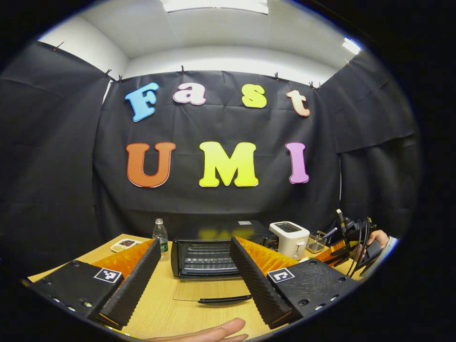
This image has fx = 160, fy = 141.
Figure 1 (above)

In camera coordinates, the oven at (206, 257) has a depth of 18.6 inches.
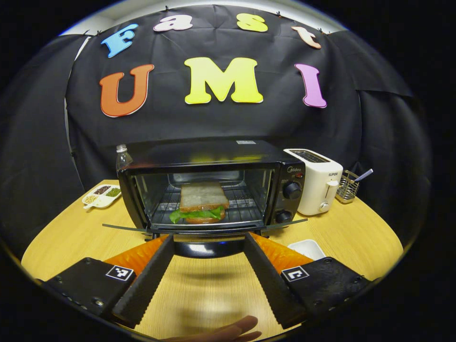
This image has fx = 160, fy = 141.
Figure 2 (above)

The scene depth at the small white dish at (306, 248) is 8.9 inches.
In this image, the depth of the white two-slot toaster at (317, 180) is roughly 12.0 inches.
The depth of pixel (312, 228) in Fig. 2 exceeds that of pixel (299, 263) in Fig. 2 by 8.8 inches.
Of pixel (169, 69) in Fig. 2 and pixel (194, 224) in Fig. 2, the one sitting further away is pixel (169, 69) in Fig. 2.
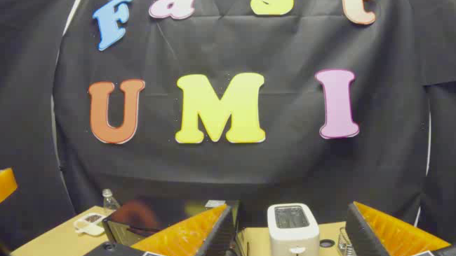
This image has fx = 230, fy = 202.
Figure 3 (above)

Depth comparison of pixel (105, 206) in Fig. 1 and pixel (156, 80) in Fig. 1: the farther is pixel (156, 80) in Fig. 1.
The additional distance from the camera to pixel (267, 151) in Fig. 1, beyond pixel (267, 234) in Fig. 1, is 17.9 inches.
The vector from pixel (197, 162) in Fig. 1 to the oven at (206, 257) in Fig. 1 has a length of 21.4 inches.
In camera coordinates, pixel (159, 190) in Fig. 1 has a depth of 29.6 inches.
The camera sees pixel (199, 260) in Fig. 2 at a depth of 9.2 inches.
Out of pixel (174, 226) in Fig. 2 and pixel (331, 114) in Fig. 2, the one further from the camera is pixel (331, 114) in Fig. 2.
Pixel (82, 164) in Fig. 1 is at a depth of 22.5 inches.
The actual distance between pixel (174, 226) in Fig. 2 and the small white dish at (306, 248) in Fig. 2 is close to 10.5 inches.
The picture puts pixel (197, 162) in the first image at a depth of 32.0 inches.
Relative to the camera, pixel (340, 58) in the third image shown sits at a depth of 31.3 inches.
